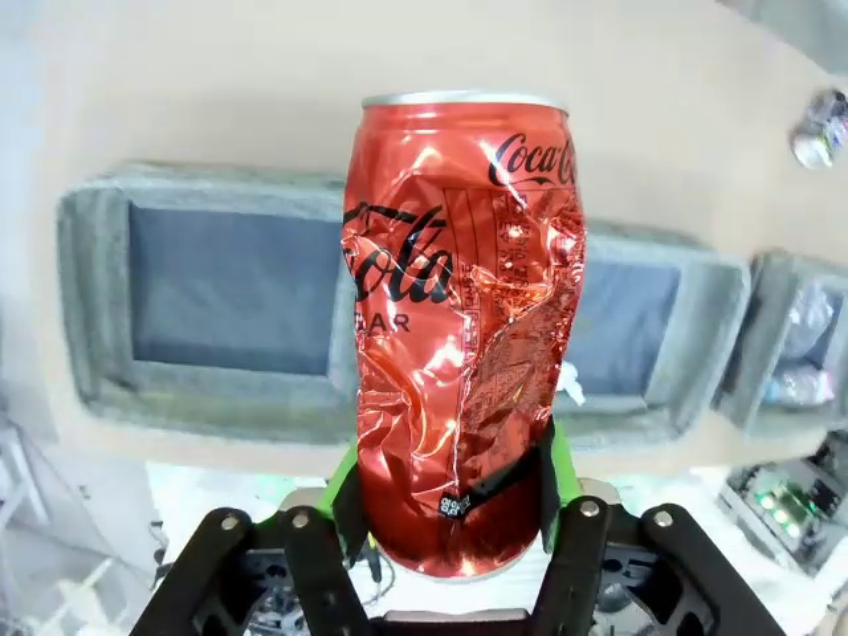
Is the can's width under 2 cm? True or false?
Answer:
False.
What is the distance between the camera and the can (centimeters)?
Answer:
Close to 10.1 cm.
